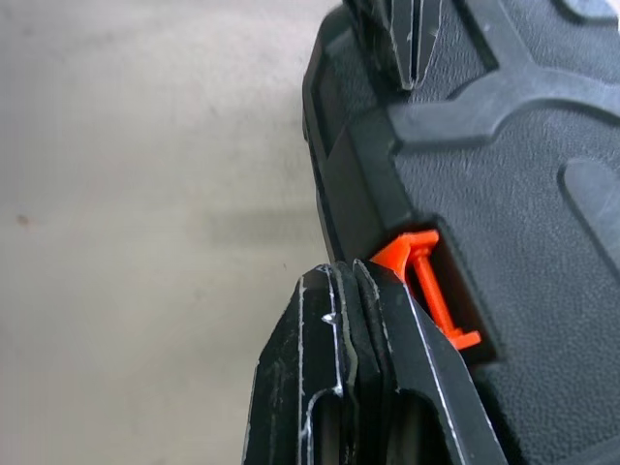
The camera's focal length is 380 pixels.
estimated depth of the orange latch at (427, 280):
99 millimetres
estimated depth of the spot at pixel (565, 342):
91 millimetres
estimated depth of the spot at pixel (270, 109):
181 millimetres
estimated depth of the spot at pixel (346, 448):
60 millimetres
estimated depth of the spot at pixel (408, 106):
115 millimetres
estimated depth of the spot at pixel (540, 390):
86 millimetres
